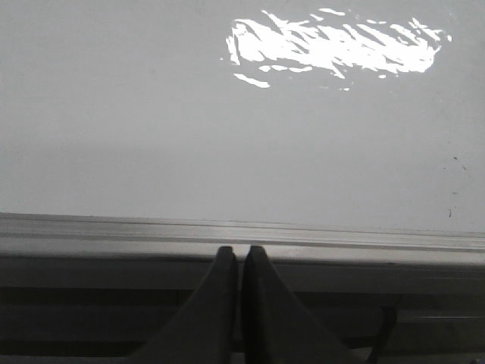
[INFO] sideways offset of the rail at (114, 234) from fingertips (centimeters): left: 5.7
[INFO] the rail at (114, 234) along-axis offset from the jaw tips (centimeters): 5.3
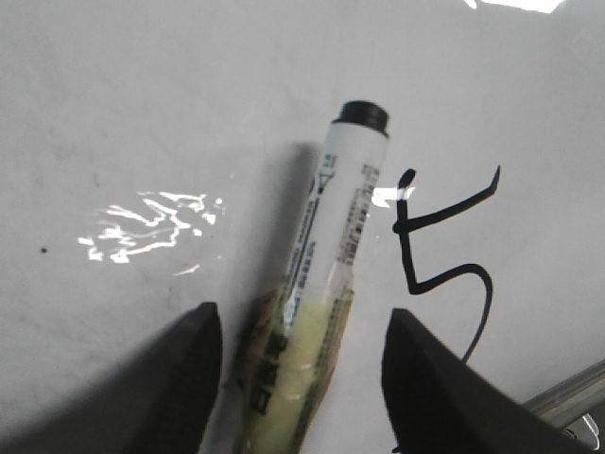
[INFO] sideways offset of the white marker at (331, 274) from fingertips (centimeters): right: 0.7
